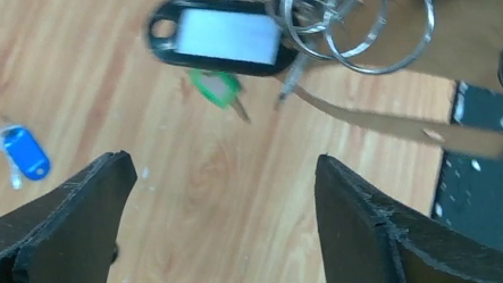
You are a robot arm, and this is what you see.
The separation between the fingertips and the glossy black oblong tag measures 40 mm.
